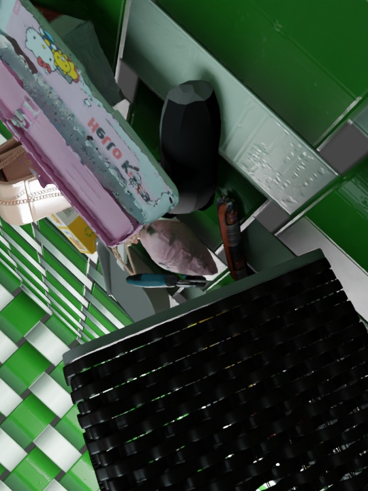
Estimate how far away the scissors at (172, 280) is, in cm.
72.9
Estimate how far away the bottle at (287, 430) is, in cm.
85.2
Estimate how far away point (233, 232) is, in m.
0.58
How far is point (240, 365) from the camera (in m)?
0.82
